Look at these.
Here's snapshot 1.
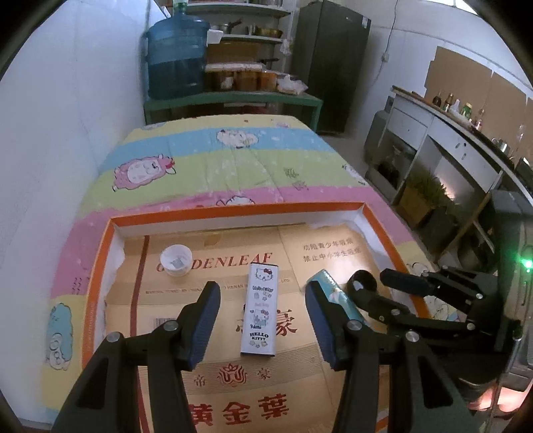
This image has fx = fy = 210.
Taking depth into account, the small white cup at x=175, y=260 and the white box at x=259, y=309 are 0.088 m apart.
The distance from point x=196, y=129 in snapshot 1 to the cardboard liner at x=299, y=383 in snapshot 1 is 0.500 m.
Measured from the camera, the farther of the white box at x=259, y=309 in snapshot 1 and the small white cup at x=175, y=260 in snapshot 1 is the small white cup.
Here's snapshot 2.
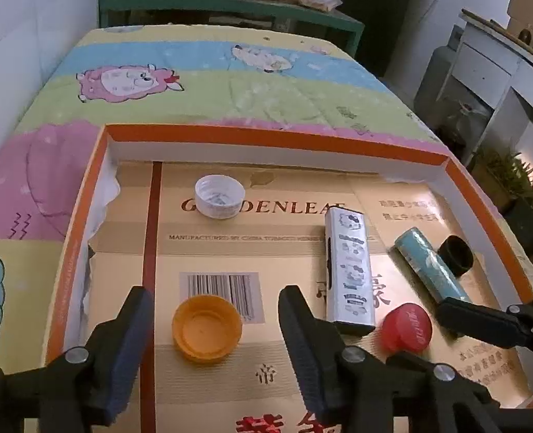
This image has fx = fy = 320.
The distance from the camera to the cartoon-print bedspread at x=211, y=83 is 0.329 m.
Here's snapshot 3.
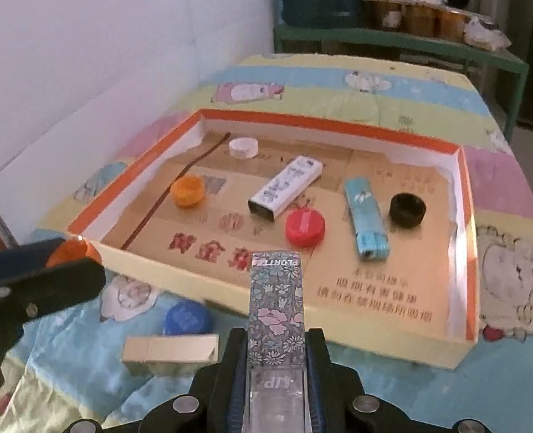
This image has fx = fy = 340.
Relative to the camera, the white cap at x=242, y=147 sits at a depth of 0.349 m.
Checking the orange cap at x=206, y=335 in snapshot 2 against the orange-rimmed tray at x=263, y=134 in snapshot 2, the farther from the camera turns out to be the orange-rimmed tray.
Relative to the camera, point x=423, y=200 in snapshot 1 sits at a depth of 0.934 m.
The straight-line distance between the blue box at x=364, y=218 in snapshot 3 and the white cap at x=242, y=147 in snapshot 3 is 0.156 m.
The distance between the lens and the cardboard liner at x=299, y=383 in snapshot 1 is 0.125 m.
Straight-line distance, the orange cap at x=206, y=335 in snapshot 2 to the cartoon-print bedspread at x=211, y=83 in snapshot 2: 0.285 m.
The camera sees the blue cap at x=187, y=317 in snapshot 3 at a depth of 0.200 m.
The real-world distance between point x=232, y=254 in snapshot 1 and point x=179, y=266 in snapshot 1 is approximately 0.054 m.
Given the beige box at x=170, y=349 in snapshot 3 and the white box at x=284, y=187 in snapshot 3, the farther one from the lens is the white box.
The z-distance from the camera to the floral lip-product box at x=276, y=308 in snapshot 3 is 0.117 m.
